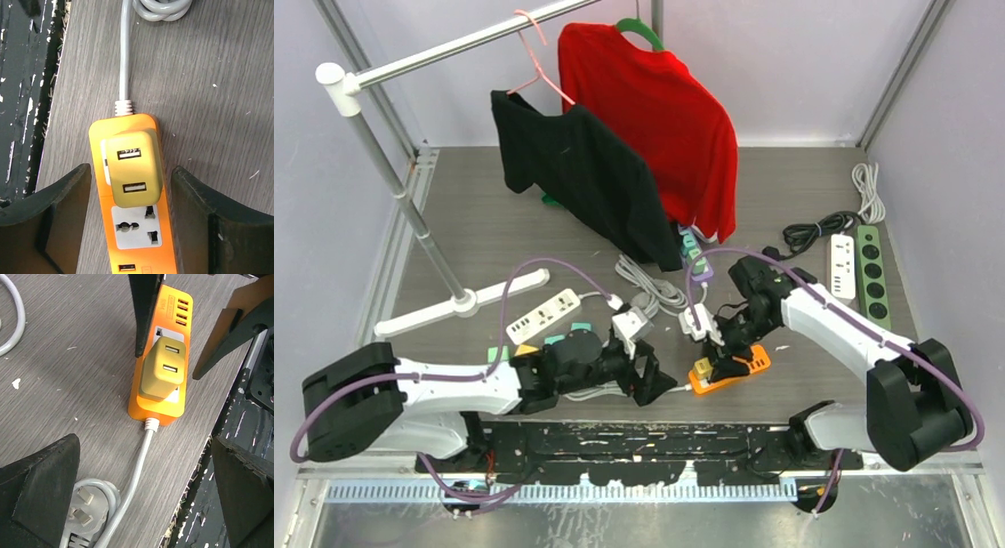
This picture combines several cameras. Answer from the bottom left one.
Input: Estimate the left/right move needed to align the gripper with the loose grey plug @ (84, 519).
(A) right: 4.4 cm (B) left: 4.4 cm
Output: (B) left: 4.4 cm
